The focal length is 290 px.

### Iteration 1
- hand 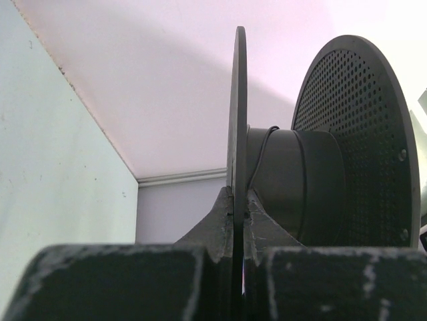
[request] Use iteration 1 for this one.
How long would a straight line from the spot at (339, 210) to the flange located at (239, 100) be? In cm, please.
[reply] 9.0

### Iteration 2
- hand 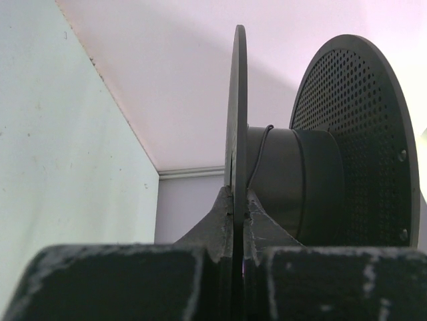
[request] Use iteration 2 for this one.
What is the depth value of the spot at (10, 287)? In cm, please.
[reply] 37.7
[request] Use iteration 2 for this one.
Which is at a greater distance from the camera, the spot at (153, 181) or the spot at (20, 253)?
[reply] spot at (153, 181)
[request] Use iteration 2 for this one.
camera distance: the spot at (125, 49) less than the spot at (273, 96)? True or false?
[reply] True
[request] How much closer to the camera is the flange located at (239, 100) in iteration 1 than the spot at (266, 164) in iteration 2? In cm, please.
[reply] 5.1
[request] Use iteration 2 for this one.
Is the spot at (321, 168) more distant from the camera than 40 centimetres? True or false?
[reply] False
